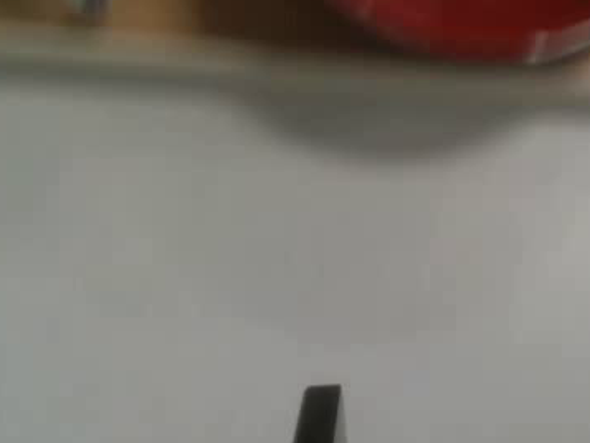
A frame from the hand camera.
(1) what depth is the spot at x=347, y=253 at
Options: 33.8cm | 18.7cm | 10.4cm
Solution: 33.8cm
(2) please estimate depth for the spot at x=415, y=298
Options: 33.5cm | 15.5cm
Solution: 33.5cm
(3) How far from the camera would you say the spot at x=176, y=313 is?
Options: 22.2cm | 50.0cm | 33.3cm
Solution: 33.3cm
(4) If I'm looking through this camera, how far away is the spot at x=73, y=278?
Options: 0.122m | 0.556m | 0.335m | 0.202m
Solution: 0.335m
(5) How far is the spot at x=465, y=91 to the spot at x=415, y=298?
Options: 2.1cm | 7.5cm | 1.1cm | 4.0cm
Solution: 7.5cm
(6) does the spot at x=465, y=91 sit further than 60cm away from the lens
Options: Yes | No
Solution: No
